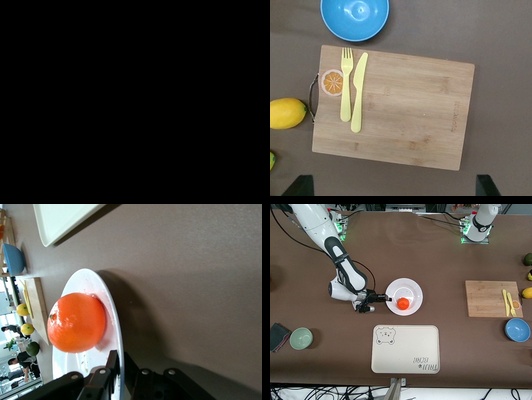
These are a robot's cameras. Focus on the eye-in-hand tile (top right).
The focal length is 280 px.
Operator: Please check if the fingers are aligned to the wooden cutting board at [411, 108] within 0.02 m.
Robot: Nope
Operator: If the end effector travels 0.2 m straight along where it's pointed, does it stop short of the wooden cutting board at [411, 108]?
Robot: Yep
